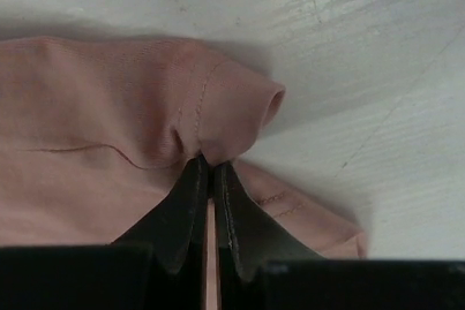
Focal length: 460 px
Do I correct left or right to get aligned with the fabric located at (40, 140)?
From what I can see, left.
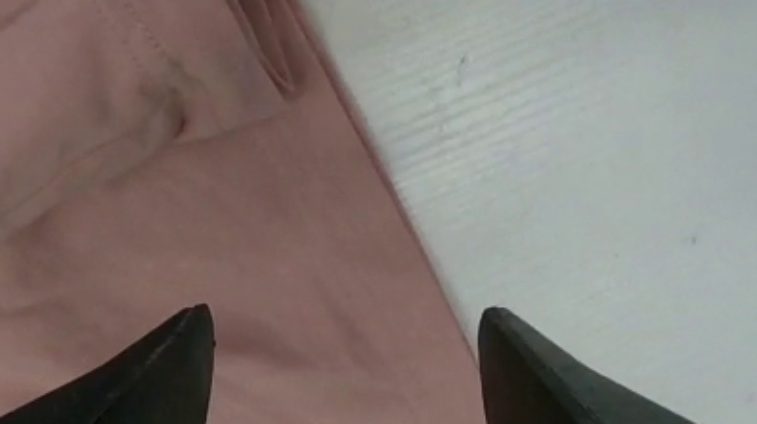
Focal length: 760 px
Do I correct left or right to get aligned with the fabric located at (41, 119)?
From what I can see, left.
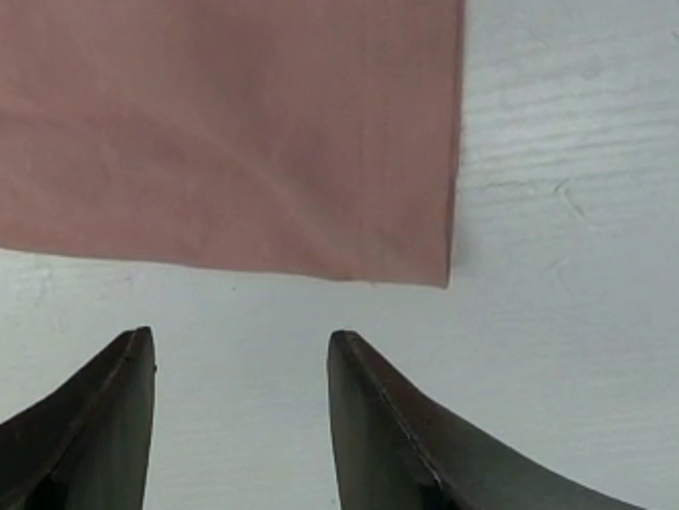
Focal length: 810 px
Do I correct left or right to get aligned with the fabric located at (64, 1)?
From what I can see, left.
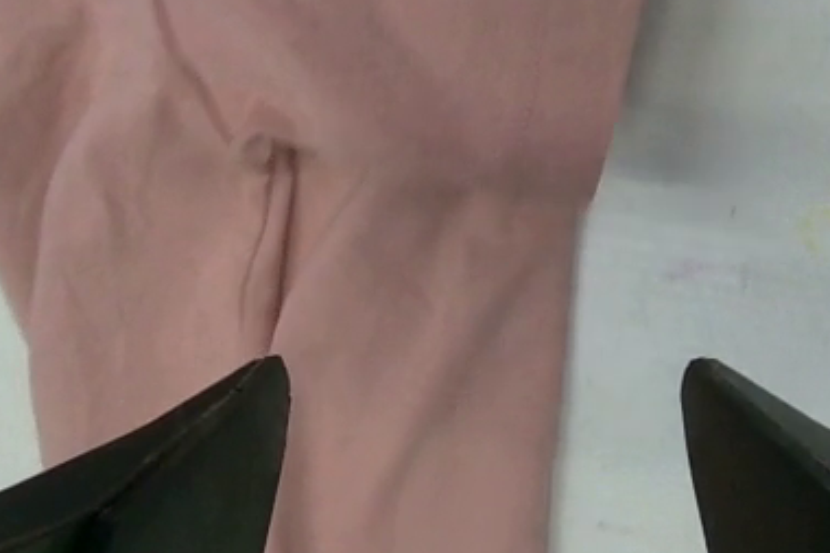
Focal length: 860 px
Do I correct left or right to get aligned with the fabric located at (282, 5)?
From what I can see, left.
